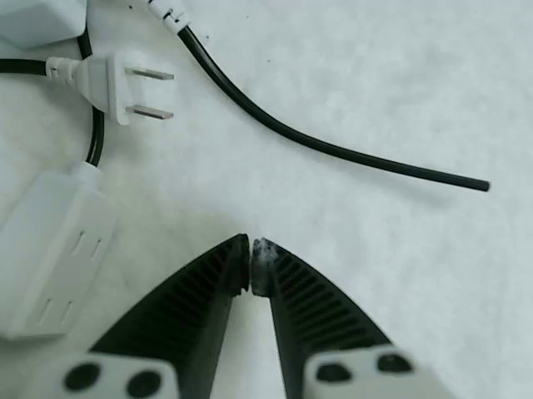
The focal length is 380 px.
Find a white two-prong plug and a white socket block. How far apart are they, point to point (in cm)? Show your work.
White two-prong plug: pixel (102, 78), depth ≈ 13.0 cm
White socket block: pixel (30, 22), depth ≈ 13.8 cm
Gap across the image ≈ 3.8 cm
Depth gap = 13.8 - 13.0 = 0.8 cm
Total distance = √(gap across the image² + depth gap²) = √(3.8² + 0.8²) = 3.9 cm
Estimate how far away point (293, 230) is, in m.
0.141
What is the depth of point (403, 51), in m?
0.150
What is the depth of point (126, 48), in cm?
15.1
